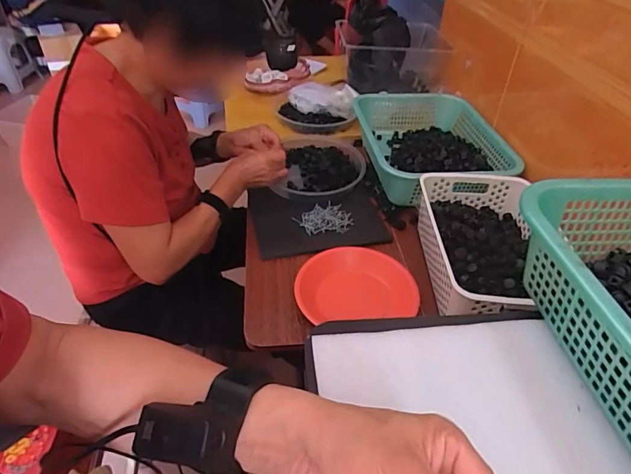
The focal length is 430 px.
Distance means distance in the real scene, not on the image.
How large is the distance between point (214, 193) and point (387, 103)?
586 mm

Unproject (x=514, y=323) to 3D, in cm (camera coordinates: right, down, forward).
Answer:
(18.7, 8.1, 40.6)

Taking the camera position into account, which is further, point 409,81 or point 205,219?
point 409,81

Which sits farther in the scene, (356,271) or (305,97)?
(305,97)

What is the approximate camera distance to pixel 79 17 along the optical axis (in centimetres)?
230.9

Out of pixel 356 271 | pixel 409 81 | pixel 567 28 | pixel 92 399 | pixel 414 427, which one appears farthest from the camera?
pixel 409 81

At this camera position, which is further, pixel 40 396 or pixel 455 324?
pixel 455 324

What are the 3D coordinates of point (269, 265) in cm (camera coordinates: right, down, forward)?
(-8.3, 5.1, 77.1)

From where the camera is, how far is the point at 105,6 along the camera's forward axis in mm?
2336

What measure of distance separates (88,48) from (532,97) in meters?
0.98

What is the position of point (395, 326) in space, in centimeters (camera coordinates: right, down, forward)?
(7.5, 8.3, 40.4)

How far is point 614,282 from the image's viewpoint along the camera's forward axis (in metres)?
0.41

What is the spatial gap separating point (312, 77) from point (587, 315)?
1219 mm

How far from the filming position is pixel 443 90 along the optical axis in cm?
121.0

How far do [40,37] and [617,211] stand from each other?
275.1 centimetres

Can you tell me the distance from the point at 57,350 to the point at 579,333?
0.41 meters

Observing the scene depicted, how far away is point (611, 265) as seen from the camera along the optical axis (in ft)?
1.45

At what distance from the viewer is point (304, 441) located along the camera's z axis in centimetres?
26.2

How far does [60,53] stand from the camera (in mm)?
2354

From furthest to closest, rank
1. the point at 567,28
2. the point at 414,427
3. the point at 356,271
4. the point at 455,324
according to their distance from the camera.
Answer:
the point at 567,28 > the point at 356,271 > the point at 455,324 > the point at 414,427

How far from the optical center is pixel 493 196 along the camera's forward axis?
2.748ft

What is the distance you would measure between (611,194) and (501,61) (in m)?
0.73

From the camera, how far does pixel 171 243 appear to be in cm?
72.0
